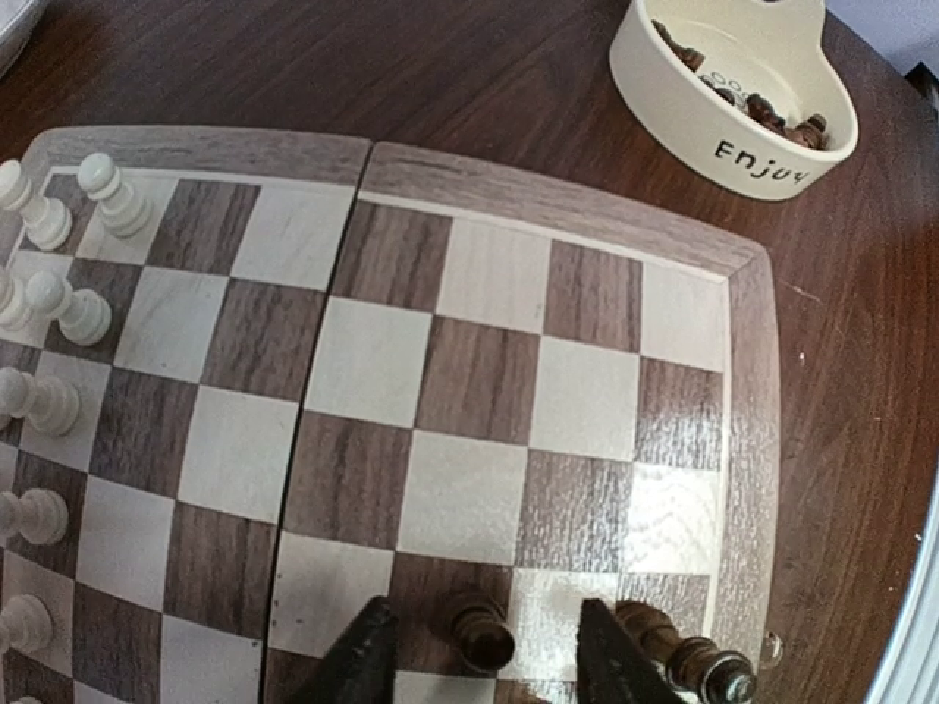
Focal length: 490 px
The board @ <408, 374> sits on which side of the fingers, left or right?
Answer: Left
For alignment with the pale cream-white chessmen @ <125, 211>, what lateral step should the arm take?
Answer: Left: 0.106 m
How far does the hand have to reach forward to get level with the board @ <408, 374>?
Answer: Around 0.049 m
In the tool frame, what's the up-or-down component of the offset to the pale cream-white chessmen @ <125, 211> from the tool axis?
Answer: Up: 0.081 m
